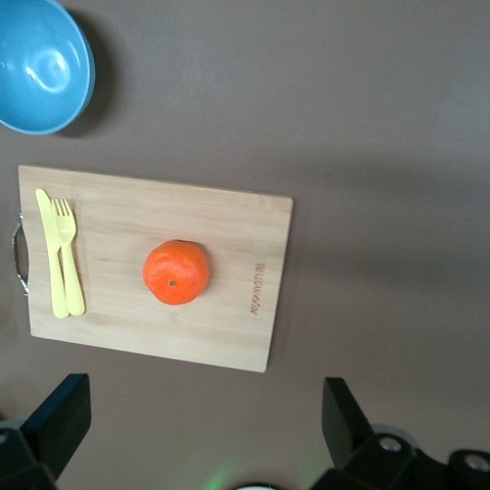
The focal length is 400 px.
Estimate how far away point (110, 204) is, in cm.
47.7
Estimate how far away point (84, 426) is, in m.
0.147
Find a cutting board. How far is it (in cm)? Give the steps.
Location: (121, 271)
Opposite edges: (27, 253), (278, 285)
Apparent size = sqrt((278 - 27)^2 + (285 - 253)^2) = 253 px
True size ≈ 32.5 cm
Distance = focal length * true size / apparent size = 400 * 32.5 / 253 = 51.4 cm
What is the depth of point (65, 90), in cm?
43.5
